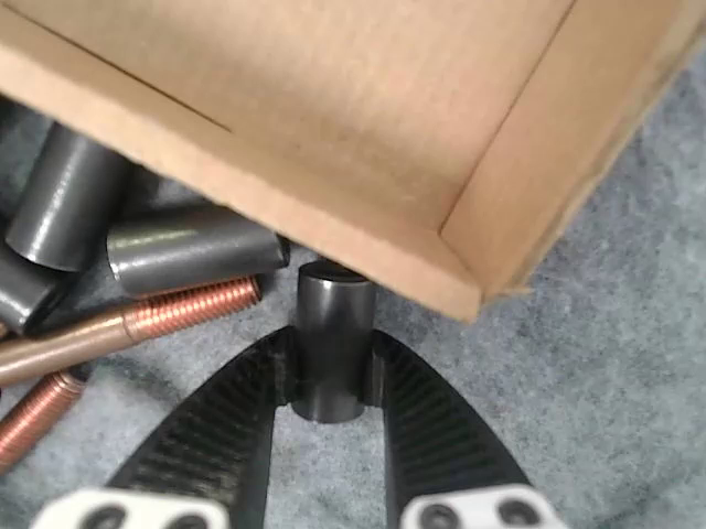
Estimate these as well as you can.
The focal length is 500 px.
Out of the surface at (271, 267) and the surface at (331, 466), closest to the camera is the surface at (271, 267).
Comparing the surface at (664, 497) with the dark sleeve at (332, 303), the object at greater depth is the surface at (664, 497).
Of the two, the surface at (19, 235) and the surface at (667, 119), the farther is the surface at (667, 119).
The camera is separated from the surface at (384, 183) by 11 cm.
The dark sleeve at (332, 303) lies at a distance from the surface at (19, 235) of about 6 cm.
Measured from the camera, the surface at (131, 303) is 11 cm away.
